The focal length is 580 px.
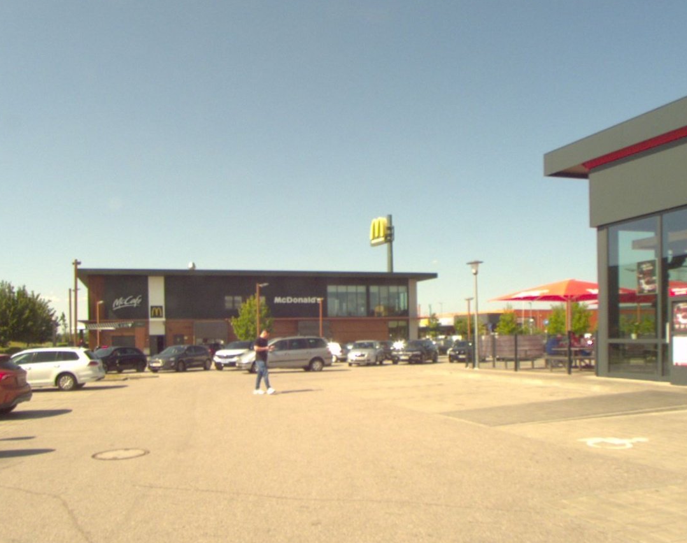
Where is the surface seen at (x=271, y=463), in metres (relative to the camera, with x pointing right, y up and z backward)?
(-0.98, -2.55, -7.38)

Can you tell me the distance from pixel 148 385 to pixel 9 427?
955 centimetres

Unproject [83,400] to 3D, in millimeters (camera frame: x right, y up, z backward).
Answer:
(-7774, -3790, -16176)

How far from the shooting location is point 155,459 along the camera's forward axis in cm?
777

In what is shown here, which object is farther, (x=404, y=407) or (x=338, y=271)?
(x=338, y=271)

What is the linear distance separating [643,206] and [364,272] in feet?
174

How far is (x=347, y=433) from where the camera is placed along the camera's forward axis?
955cm

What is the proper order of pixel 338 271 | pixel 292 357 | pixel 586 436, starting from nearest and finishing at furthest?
pixel 586 436
pixel 292 357
pixel 338 271

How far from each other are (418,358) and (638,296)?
2149 inches

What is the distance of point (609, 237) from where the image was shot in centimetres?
1628

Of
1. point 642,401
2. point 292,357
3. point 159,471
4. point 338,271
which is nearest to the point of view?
point 159,471

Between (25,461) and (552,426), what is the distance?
8225 millimetres

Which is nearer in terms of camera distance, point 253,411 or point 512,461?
point 512,461

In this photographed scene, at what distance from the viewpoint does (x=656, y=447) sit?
26.4 feet

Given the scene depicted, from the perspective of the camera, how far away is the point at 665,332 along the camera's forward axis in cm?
1437

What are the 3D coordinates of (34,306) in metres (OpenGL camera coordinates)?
(-24.06, -2.66, -42.82)

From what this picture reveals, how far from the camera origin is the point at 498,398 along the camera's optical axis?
45.4 ft

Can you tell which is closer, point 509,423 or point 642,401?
point 509,423

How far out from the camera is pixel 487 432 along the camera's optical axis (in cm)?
930

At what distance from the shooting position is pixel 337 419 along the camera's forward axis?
1111cm

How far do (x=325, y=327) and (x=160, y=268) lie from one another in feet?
64.2

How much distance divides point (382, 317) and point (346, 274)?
748 centimetres

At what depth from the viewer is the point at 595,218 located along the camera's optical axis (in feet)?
54.3
